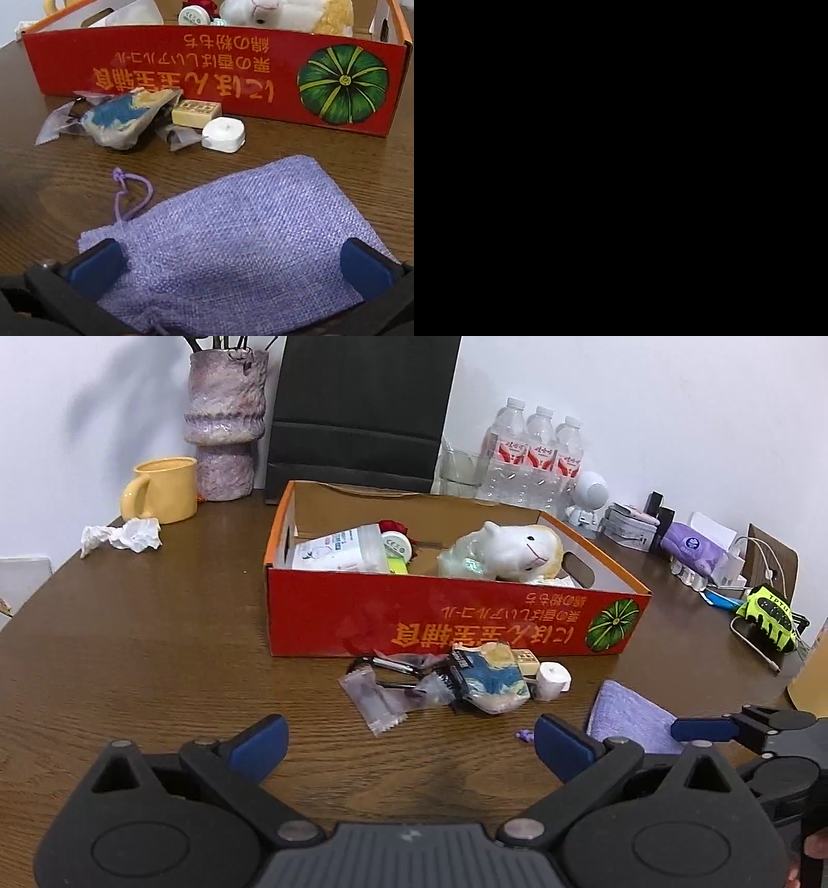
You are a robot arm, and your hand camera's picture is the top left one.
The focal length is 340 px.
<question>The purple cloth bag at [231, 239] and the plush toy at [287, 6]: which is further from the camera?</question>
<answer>the plush toy</answer>
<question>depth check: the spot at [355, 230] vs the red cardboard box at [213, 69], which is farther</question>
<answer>the red cardboard box at [213, 69]</answer>
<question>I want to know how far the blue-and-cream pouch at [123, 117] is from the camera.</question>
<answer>0.226 m</answer>
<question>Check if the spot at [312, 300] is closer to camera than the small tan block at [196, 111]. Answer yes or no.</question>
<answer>yes</answer>
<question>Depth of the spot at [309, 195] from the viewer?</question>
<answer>0.177 m</answer>
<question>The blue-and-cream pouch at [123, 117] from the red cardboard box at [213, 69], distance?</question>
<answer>0.070 m</answer>
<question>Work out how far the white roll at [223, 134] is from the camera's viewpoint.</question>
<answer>0.224 m</answer>
